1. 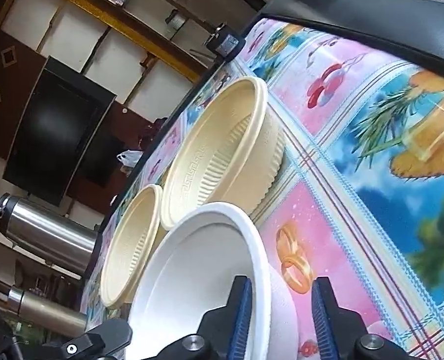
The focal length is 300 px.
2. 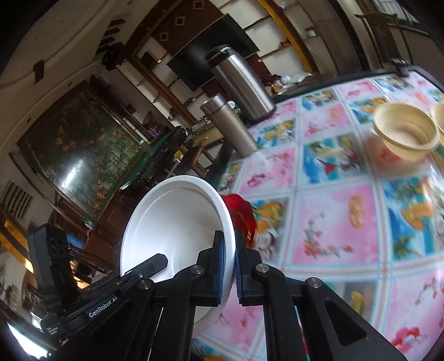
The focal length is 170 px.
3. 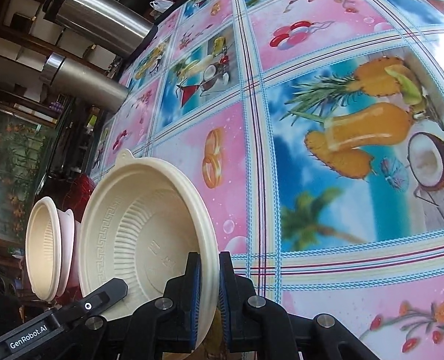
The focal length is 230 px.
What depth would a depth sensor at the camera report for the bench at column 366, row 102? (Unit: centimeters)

11.6

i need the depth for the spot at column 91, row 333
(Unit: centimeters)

5.4

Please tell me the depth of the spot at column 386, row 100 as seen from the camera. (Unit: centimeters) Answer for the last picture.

10.7

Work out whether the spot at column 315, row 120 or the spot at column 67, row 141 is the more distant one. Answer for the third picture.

spot at column 67, row 141

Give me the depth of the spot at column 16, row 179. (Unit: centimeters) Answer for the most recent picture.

206.1

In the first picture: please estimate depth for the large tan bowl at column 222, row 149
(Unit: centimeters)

31.2

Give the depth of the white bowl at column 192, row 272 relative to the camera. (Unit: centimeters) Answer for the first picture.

20.2

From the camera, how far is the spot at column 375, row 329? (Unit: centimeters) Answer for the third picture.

7.5

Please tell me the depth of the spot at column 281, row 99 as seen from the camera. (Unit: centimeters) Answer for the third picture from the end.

27.9

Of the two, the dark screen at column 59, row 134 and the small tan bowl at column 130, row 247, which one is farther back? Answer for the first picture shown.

dark screen

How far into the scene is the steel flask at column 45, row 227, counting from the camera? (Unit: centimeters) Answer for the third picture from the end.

66.1

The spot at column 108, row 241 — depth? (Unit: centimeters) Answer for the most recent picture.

17.8

